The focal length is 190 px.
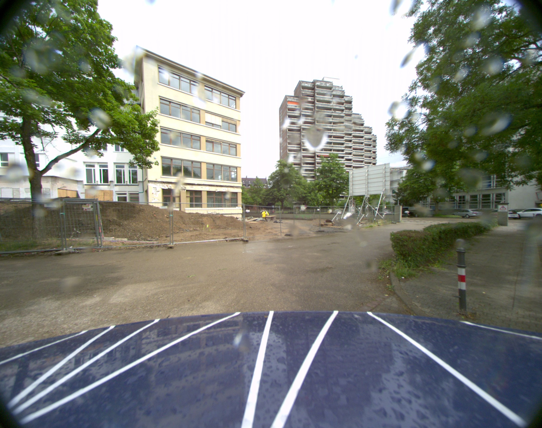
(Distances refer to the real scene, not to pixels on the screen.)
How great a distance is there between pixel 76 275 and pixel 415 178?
44.4 metres

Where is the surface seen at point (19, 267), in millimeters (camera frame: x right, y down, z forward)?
(-7810, 1587, 5887)

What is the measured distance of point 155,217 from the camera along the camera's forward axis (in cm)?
1365

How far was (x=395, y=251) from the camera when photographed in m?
4.95

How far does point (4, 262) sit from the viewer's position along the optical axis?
6.42m

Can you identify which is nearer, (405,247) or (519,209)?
(405,247)

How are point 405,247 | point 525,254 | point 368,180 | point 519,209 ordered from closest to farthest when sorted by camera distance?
point 405,247 → point 525,254 → point 368,180 → point 519,209

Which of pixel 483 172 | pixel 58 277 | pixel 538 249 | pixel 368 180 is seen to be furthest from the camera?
pixel 368 180

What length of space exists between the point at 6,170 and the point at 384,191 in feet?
147

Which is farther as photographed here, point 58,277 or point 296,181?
point 296,181

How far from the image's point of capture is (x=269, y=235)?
44.2ft

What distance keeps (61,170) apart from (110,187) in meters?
5.05

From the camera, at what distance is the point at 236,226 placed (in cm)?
1875

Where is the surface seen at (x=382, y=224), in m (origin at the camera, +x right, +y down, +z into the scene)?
(10.90, 0.87, 18.83)

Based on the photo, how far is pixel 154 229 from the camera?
1251cm

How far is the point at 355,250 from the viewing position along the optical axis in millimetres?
8549

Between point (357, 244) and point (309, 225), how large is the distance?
12.9 metres

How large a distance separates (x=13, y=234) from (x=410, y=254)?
1638cm

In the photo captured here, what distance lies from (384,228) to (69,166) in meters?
39.4

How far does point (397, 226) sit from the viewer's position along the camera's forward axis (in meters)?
19.7

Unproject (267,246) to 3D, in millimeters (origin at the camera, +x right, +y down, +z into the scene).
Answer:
(-222, 1485, 9224)

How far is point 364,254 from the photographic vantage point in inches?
301

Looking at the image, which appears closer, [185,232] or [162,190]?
[185,232]
